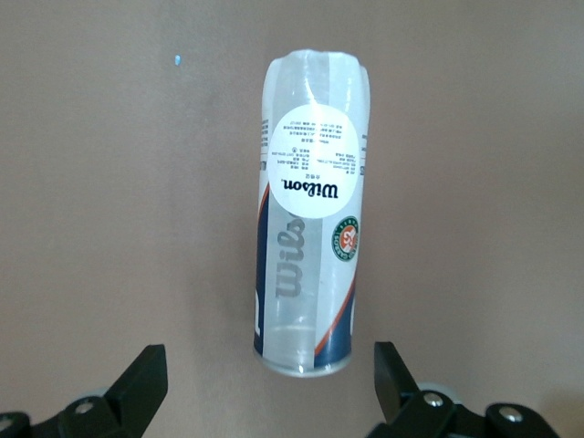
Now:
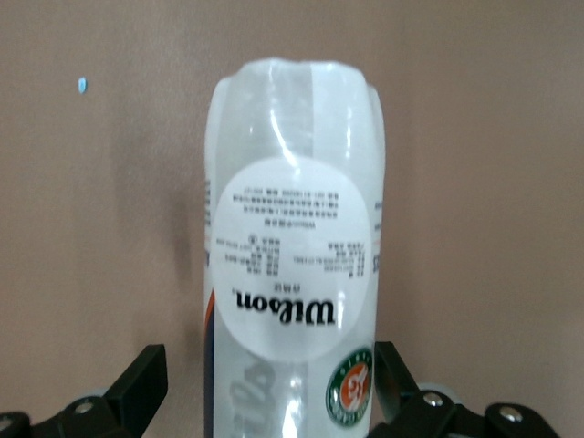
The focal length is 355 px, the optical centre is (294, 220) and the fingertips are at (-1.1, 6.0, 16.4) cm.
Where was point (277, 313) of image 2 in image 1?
[307, 190]
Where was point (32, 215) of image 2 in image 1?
[141, 146]
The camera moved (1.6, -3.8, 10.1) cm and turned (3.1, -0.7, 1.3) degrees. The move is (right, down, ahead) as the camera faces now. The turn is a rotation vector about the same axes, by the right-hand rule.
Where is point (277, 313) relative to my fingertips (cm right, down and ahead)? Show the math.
In image 1: (307, 190)
Lens distortion: small
Without the rotation = (307, 190) rotated by (-3.1, 0.7, -1.3) degrees = (311, 209)
Disparity in y = 209 - 313 = -104 px
Pixels from centre = 209 - 220 = -11 px
Depth = (focal length * move down - pixels from centre * move ahead) / disparity = (355 * (-3.8) - (-11) * 10.1) / (-104) = (-1349 - (-111.1)) / (-104) = -1237.9 / (-104) = 11.9 cm
Right of the camera = (x - centre x) * depth / focal length = (277 - 294) * 11.9 / 355 = -0.6 cm
Down from the camera = (y - centre y) * depth / focal length = (313 - 220) * 11.9 / 355 = 3.1 cm
Offset = (right, down, depth) - fingertips = (-0.6, 3.1, 11.9) - (-1.1, 6.0, 16.4) = (0.5, -2.9, -4.5) cm
Between the fingers? no
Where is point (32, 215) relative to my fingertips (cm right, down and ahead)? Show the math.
In image 1: (141, 146)
Lens distortion: small
Without the rotation = (141, 146) rotated by (-3.1, 0.7, -1.3) degrees = (146, 170)
Disparity in x = 146 - 32 = 114 px
Pixels from centre = 146 - 294 = -148 px
Depth = (focal length * move right - pixels from centre * move ahead) / disparity = (355 * 1.6 - (-148) * 10.1) / 114 = (568 - (-1494.8)) / 114 = 2062.8 / 114 = 18.1 cm
Right of the camera: about -13.6 cm
Down from the camera: about -0.2 cm
Offset = (right, down, depth) - fingertips = (-13.6, -0.2, 18.1) - (-1.1, 6.0, 16.4) = (-12.5, -6.2, 1.7) cm
Between the fingers? no
